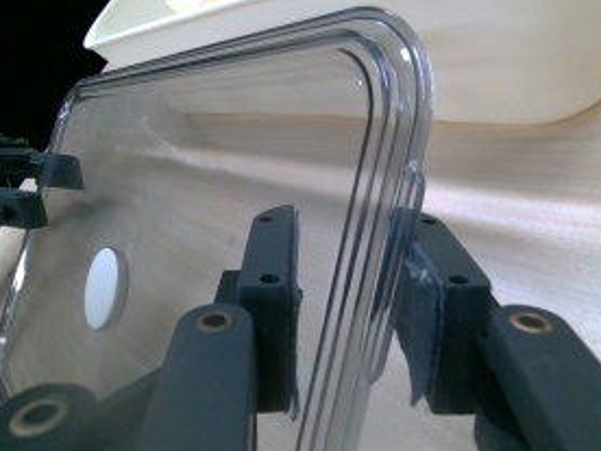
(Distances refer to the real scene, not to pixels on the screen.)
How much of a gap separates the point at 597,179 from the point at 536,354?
0.10 metres

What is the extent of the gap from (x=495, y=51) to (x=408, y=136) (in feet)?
0.17

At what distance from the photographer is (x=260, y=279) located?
0.08 metres

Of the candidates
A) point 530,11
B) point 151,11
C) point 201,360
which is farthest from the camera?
point 151,11

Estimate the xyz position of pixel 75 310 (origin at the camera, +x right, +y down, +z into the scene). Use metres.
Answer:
(-0.139, 0.052, 0.293)

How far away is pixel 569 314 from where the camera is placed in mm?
124

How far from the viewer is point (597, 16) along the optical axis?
0.12m

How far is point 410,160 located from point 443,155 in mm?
81

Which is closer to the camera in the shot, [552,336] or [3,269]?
[552,336]

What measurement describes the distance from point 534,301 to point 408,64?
75mm

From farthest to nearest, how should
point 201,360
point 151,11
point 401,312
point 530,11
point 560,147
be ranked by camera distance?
point 151,11 → point 560,147 → point 530,11 → point 401,312 → point 201,360

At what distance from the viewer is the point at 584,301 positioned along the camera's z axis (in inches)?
4.85

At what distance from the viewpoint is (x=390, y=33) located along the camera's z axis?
107 millimetres

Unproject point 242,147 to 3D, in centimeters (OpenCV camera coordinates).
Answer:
(-3.1, -4.3, 25.6)

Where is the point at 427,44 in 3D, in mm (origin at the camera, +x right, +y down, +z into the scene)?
(38, -53, 138)

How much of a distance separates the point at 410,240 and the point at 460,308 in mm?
22

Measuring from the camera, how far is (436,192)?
16.8cm

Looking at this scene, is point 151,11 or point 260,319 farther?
point 151,11

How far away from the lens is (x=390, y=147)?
0.331 feet

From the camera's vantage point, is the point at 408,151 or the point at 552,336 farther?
the point at 408,151

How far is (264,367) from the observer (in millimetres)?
80

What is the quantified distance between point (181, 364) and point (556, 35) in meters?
0.12

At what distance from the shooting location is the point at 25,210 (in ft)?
0.92
